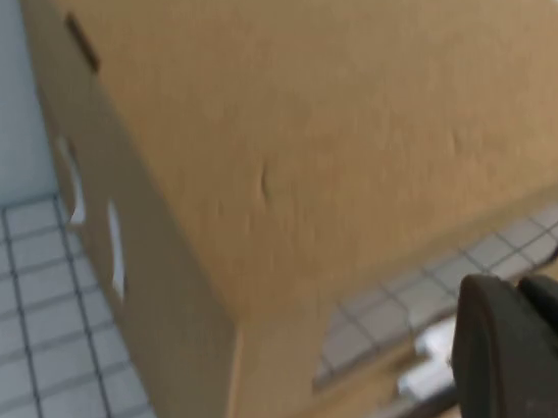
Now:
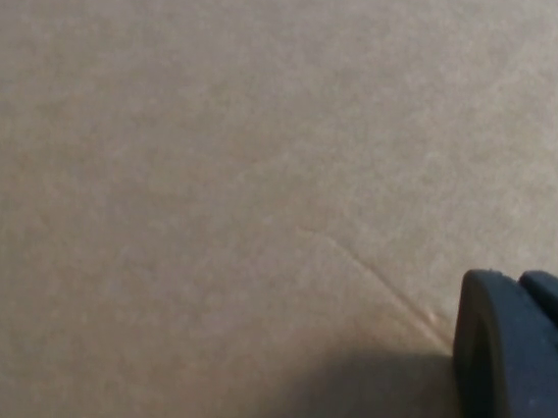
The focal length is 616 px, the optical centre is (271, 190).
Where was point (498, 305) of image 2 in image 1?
on the gripper
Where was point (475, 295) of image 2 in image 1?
on the gripper
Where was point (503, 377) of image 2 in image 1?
on the gripper
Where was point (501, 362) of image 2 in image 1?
on the gripper
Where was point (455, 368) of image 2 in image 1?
on the gripper
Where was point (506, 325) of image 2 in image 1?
on the gripper
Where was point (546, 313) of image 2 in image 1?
on the gripper
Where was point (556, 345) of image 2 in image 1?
on the gripper
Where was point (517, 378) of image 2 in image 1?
on the gripper
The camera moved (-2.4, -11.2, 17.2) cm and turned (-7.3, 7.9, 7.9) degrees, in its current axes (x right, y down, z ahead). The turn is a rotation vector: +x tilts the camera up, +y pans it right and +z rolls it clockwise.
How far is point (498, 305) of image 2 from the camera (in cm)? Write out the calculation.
Match in image 1: it moves with the camera, so can't triangulate
Estimated depth ≈ 10.0 cm
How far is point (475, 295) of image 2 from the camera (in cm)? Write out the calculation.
Match in image 1: it moves with the camera, so can't triangulate
Estimated depth ≈ 10.8 cm
